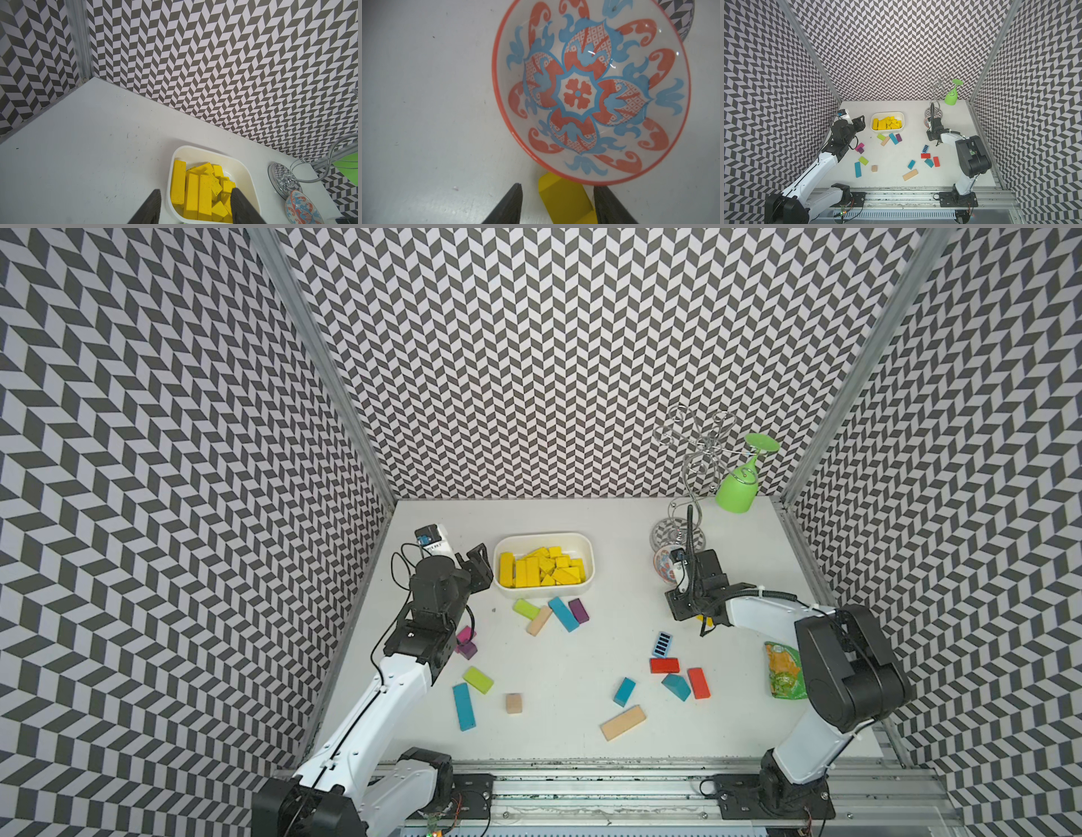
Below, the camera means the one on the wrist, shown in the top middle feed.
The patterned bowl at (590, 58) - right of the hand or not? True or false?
true

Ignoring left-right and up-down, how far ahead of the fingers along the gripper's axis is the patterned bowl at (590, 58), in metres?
0.068

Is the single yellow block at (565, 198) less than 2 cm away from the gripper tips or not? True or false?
true

